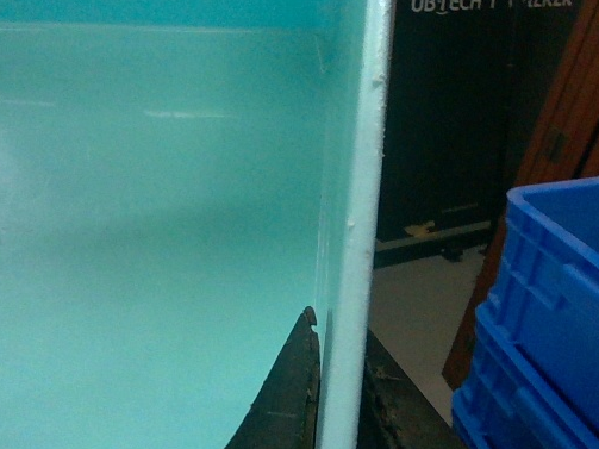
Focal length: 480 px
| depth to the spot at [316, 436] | 74 mm |
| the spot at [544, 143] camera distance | 905 mm |
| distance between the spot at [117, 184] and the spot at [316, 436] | 126 mm |
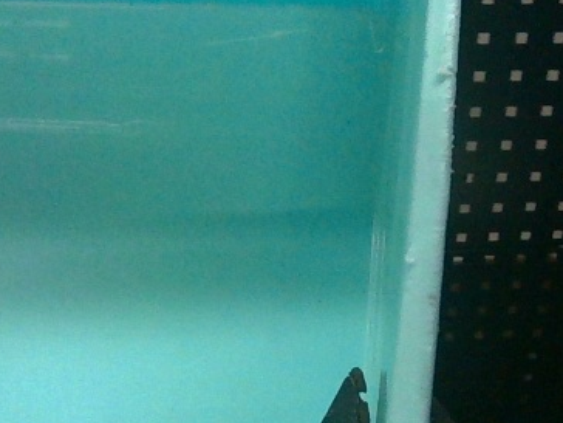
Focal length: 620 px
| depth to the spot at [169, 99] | 176 mm |
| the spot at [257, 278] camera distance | 165 mm |
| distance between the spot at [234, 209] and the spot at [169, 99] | 35 mm |
